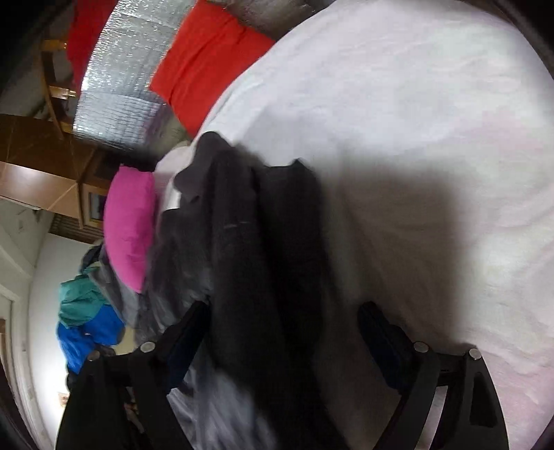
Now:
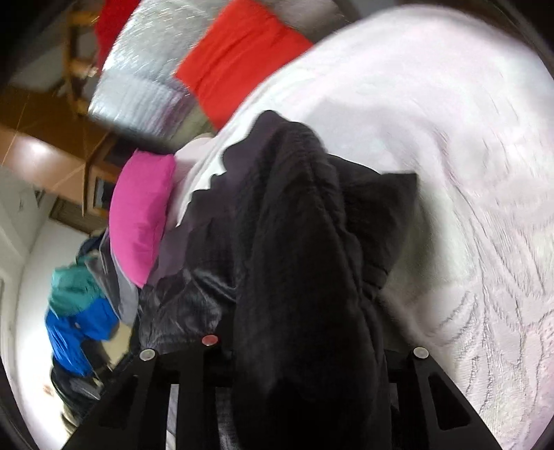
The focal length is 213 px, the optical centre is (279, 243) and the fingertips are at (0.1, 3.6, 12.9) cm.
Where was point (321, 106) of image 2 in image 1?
[260, 119]
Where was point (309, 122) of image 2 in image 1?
[247, 138]
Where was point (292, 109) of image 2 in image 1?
[240, 123]
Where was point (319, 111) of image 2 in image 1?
[258, 125]
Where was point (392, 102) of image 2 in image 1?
[319, 108]
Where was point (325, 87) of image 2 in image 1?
[267, 97]
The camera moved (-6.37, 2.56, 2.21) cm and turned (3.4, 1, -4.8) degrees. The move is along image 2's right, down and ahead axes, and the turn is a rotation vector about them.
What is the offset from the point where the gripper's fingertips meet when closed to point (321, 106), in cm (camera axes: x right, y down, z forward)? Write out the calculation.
Match in image 1: (260, 119)
Lens distortion: too large to triangulate
Depth ≈ 21.5 cm
Right of the camera ≈ 5.0 cm
Down from the camera ≈ -16.5 cm
Offset = (right, down, depth) − fingertips = (5.0, -16.5, 21.5) − (0.1, 3.6, 12.9) = (4.9, -20.1, 8.6) cm
Would the fingertips close on that exact spot? no
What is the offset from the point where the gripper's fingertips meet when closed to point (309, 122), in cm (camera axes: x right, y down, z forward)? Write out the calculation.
Match in image 1: (247, 138)
Lens distortion: too large to triangulate
Depth ≈ 22.3 cm
Right of the camera ≈ 3.5 cm
Down from the camera ≈ -14.4 cm
Offset = (right, down, depth) − fingertips = (3.5, -14.4, 22.3) − (0.1, 3.6, 12.9) = (3.4, -18.0, 9.4) cm
Would the fingertips close on that exact spot? no
